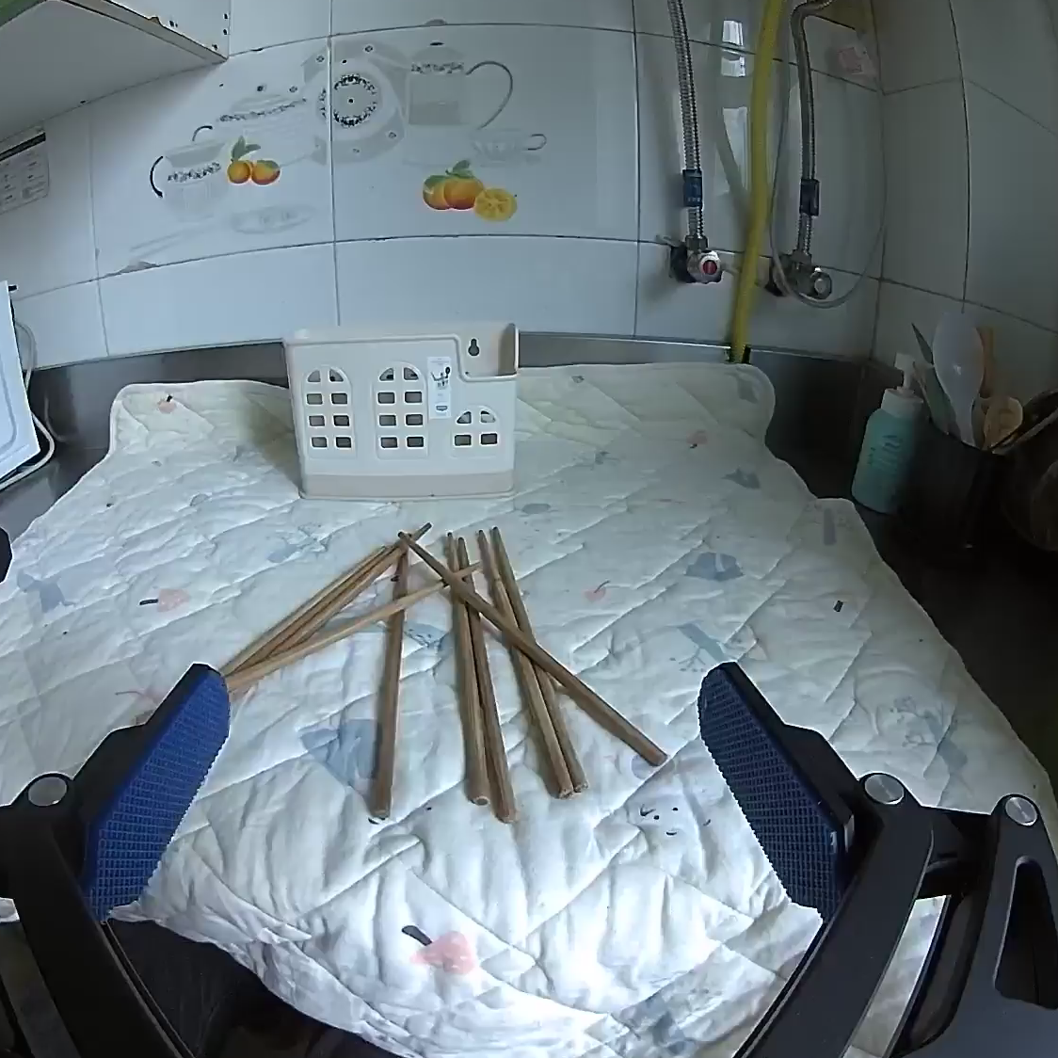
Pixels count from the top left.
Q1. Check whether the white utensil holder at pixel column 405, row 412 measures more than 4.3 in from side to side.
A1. Yes.

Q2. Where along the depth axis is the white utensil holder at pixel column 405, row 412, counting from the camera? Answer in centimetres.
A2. 47.0 cm from the camera.

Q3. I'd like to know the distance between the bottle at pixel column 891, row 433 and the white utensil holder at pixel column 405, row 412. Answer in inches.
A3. Estimated: 18.3 in.

